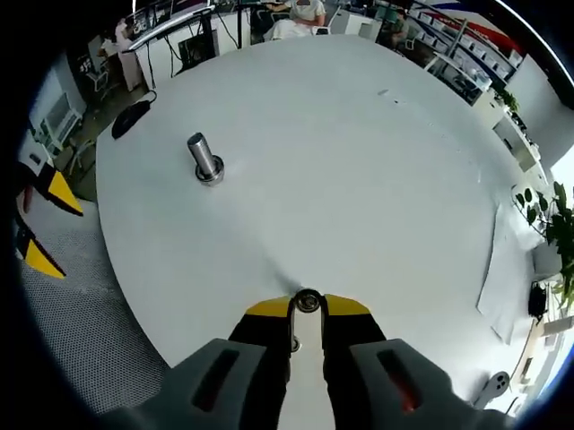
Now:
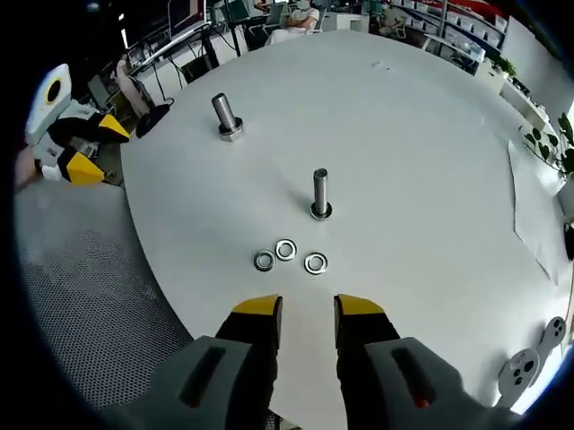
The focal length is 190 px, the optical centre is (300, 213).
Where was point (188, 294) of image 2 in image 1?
[174, 346]
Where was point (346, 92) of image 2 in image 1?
[345, 134]
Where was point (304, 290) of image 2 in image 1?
hidden
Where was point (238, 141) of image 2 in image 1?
[216, 187]
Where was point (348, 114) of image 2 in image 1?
[342, 169]
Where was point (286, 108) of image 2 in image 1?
[274, 148]
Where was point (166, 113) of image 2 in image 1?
[145, 113]
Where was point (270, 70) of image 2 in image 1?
[265, 80]
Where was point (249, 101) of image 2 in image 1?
[235, 126]
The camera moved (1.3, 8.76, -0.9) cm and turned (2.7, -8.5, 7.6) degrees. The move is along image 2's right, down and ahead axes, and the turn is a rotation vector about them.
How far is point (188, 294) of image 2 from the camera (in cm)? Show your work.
Same point in image 1: (174, 346)
Lens distortion: too large to triangulate
Estimated depth ≈ 14.9 cm
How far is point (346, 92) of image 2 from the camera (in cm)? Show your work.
Same point in image 1: (345, 134)
Lens distortion: too large to triangulate
Estimated depth ≈ 26.8 cm
